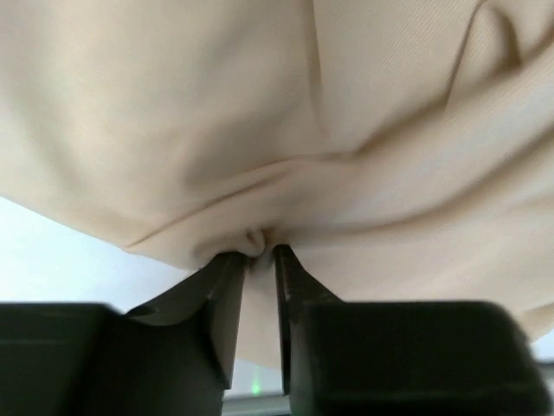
<question>Could you estimate how far the cloth at 256,241 is from the camera? (in centimeters) Answer in a sentence.</question>
<answer>In camera coordinates, the cloth at 256,241 has a depth of 14.5 centimeters.</answer>
<question>Which is the far one, the point at 253,23 or the point at 545,137? Answer in a sentence.</question>
<answer>In this photo, of the point at 253,23 and the point at 545,137, the more distant one is the point at 545,137.</answer>
<question>Quick one: depth of the point at 320,223? (in centimeters) Answer in a sentence.</question>
<answer>In camera coordinates, the point at 320,223 has a depth of 13.9 centimeters.</answer>
<question>What margin of depth does the point at 538,152 have over the point at 518,15? (in centimeters) Answer in a sentence.</question>
<answer>Compared with the point at 518,15, the point at 538,152 is farther from the lens by 2.7 centimeters.</answer>
<question>What's the camera's distance to the point at 276,210? (in centimeters) Answer in a sentence.</question>
<answer>From the viewpoint of this photo, the point at 276,210 is 13.5 centimeters away.</answer>
<question>Is it more than 5 centimeters from the camera to the point at 202,269? Return a boolean.</question>
<answer>true</answer>
<question>what is distance between the point at 276,210 and the cloth at 256,241
(in centimeters) Answer in a sentence.</question>
<answer>Measured in 3D, the distance from the point at 276,210 to the cloth at 256,241 is 1.9 centimeters.</answer>
